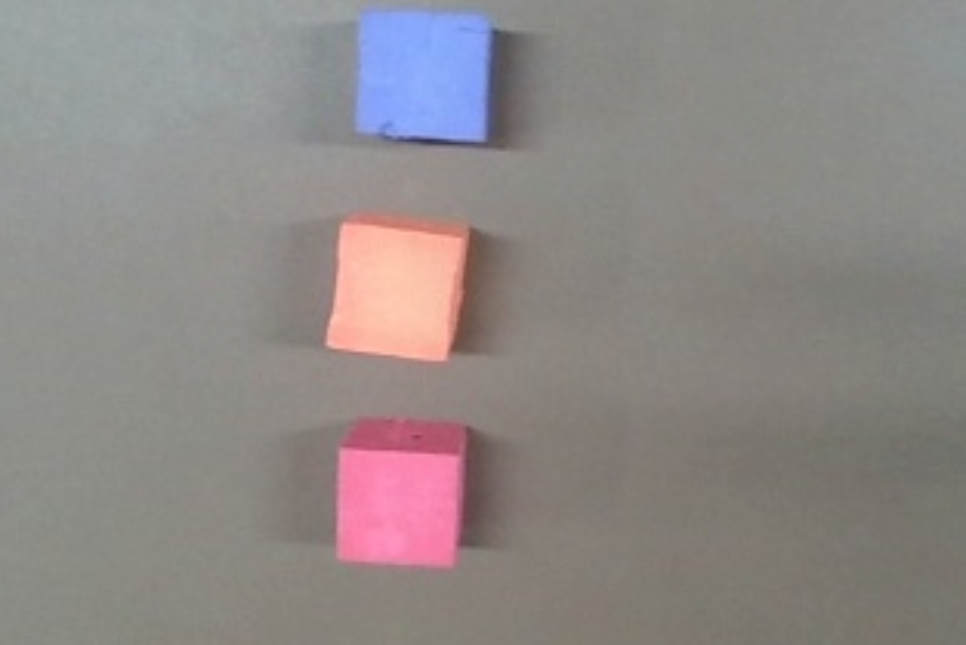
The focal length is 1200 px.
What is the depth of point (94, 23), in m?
0.623
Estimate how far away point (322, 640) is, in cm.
67.2
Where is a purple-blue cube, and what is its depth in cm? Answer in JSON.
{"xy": [424, 75], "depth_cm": 56.9}
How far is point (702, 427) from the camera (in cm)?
65.1
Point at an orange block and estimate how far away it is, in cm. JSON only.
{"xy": [393, 288], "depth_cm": 58.3}
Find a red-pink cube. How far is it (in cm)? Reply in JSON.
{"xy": [402, 492], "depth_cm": 60.0}
